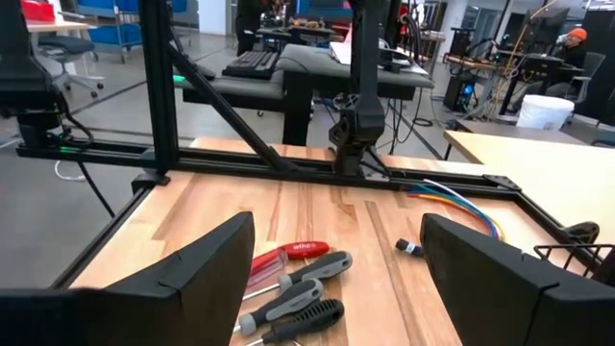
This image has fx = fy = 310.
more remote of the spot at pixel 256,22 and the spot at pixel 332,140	the spot at pixel 256,22
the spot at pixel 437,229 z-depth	3.7 inches
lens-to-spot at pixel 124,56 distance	207.1 inches
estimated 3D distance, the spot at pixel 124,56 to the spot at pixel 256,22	127.1 inches
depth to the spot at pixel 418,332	13.8 inches
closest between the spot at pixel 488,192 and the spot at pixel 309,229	the spot at pixel 309,229
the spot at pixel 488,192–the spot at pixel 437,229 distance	25.6 inches
